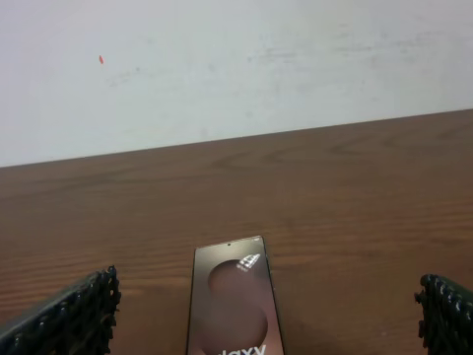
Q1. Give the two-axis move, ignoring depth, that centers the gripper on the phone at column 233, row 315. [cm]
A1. left 3.8 cm / down 16.0 cm

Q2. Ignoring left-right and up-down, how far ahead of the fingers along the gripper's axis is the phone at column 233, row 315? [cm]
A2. 12.9 cm

